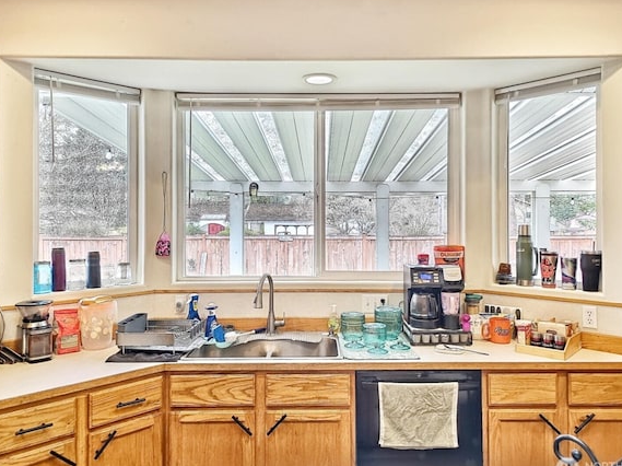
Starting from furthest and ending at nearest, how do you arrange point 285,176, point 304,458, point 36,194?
point 285,176
point 36,194
point 304,458

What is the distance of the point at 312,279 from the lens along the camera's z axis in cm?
267

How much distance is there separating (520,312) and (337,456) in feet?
4.12

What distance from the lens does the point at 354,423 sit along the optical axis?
1942 millimetres

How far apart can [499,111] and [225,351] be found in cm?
212

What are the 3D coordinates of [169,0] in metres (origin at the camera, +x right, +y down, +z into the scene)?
(-0.68, -1.13, 2.05)

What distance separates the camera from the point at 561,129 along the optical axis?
94.6 inches

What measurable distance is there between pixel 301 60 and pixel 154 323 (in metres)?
1.63

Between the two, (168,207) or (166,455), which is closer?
(166,455)

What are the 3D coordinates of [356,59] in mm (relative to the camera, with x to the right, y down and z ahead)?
(226, -849, 2061)

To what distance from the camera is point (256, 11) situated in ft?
6.75

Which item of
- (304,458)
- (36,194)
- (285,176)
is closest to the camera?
(304,458)

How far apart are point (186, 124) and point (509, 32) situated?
1896 millimetres

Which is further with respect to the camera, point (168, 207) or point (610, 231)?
point (168, 207)

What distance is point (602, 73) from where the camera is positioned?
6.81ft

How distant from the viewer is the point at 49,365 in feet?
6.38

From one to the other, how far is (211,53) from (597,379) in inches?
92.1

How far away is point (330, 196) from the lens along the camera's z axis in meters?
2.73

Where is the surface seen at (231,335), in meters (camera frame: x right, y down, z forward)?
(-0.44, 0.56, 2.37)

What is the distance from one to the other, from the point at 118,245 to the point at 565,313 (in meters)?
2.54

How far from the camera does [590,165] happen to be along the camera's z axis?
7.46 ft

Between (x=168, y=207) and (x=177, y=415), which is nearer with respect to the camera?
(x=177, y=415)

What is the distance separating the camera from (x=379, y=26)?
204 cm
